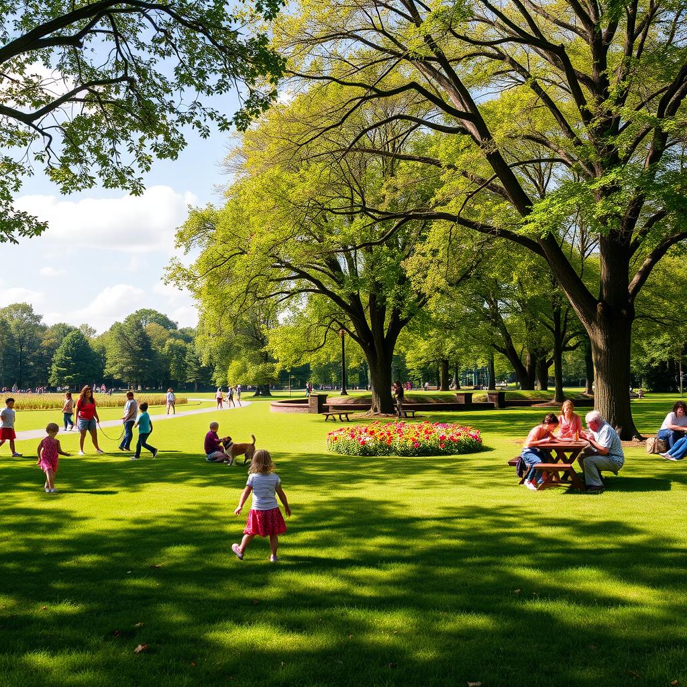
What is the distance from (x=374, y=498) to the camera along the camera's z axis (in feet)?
30.1

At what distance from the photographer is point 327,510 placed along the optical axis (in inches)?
329

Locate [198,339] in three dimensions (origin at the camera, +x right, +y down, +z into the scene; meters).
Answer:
(-9.14, -0.23, 36.38)

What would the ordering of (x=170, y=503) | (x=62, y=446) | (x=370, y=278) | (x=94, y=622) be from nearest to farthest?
(x=94, y=622), (x=170, y=503), (x=62, y=446), (x=370, y=278)

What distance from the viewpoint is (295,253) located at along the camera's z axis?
20281mm

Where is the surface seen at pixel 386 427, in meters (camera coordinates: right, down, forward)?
(1.17, 2.31, 15.77)

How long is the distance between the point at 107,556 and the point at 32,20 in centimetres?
1195

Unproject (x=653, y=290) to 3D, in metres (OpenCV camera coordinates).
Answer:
(17.94, -3.08, 33.28)

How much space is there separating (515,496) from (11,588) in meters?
6.94

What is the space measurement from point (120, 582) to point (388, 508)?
4.03 meters

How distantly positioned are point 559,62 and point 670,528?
1265 cm

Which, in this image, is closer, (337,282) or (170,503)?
(170,503)

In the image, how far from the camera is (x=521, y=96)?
1811cm

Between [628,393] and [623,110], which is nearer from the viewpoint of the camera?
[623,110]

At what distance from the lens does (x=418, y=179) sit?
63.3ft

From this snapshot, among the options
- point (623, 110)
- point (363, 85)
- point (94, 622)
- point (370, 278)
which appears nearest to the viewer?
point (94, 622)

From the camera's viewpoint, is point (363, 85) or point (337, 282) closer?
point (363, 85)

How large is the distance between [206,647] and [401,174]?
61.8ft

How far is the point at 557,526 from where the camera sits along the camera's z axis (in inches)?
282

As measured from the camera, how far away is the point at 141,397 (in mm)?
52750

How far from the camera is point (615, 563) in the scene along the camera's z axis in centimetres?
566

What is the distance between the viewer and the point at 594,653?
3883 mm

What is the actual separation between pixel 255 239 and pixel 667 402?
32.4m
